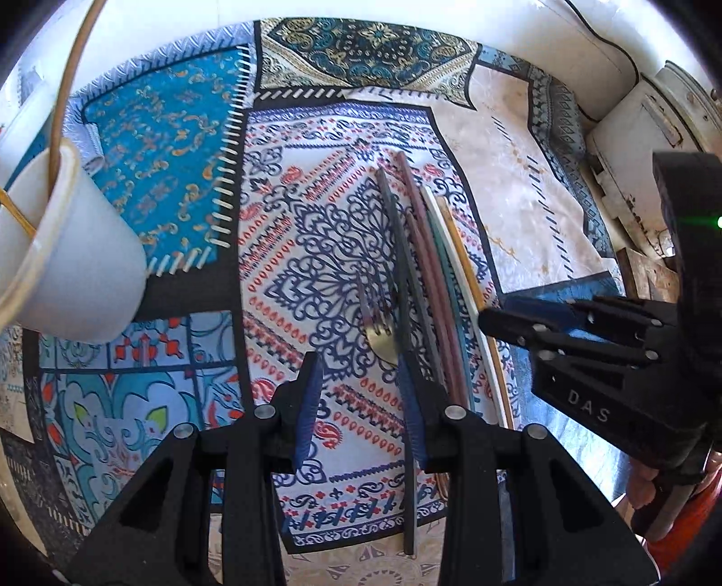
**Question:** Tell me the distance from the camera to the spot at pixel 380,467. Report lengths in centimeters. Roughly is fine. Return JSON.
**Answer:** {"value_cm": 13}

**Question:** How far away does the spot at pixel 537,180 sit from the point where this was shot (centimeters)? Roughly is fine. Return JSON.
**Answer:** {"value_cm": 23}

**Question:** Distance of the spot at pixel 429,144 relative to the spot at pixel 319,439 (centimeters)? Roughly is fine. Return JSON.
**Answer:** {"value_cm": 24}

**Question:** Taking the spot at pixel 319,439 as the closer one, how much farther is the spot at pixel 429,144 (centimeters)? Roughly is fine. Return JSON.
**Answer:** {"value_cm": 8}

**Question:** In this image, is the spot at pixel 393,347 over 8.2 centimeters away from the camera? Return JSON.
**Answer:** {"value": true}

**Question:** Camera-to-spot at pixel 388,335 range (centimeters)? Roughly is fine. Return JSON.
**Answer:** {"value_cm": 16}

